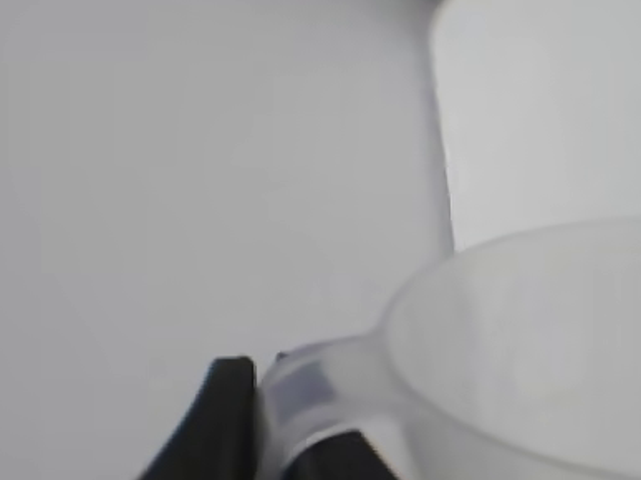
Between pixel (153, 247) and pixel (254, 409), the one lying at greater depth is pixel (153, 247).
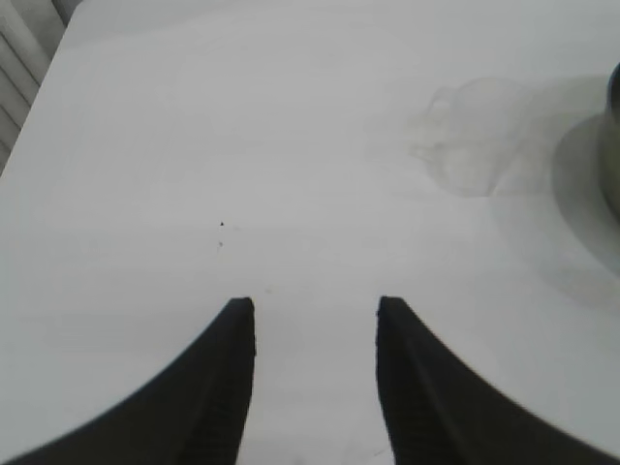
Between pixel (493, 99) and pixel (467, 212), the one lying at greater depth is pixel (493, 99).
